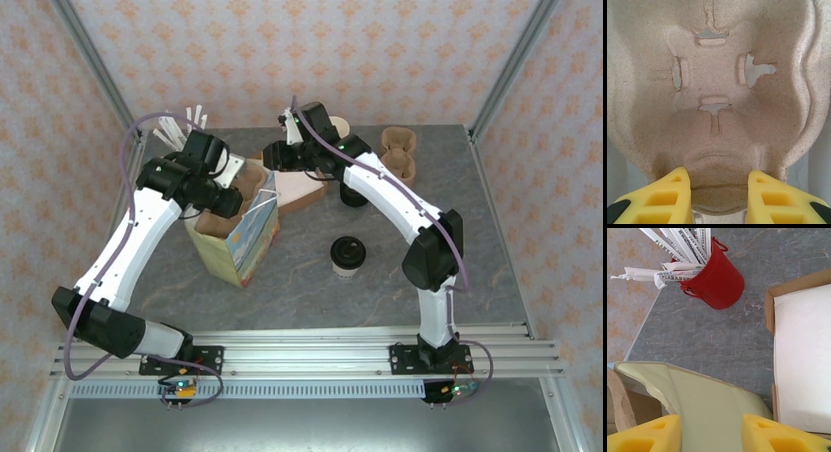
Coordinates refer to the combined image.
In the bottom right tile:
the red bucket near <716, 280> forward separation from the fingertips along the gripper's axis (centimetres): 30.6
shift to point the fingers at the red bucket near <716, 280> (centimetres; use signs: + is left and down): [-1.0, -1.1]
